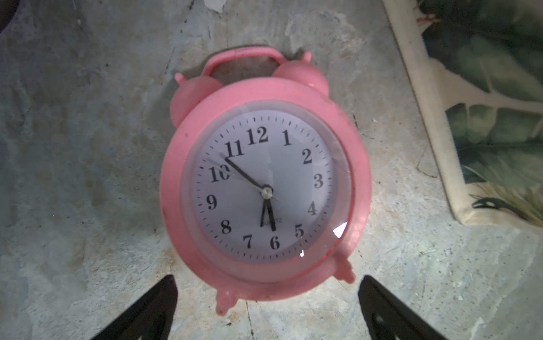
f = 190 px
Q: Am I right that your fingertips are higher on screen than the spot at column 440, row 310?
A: Yes.
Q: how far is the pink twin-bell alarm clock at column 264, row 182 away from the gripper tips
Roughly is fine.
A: Estimated at 5 centimeters.
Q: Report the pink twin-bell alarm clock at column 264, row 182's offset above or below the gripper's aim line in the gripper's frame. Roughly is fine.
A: Move 4 centimeters up.
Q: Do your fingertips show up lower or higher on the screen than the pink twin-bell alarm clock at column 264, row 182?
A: In the image, the fingertips appear lower than the pink twin-bell alarm clock at column 264, row 182.
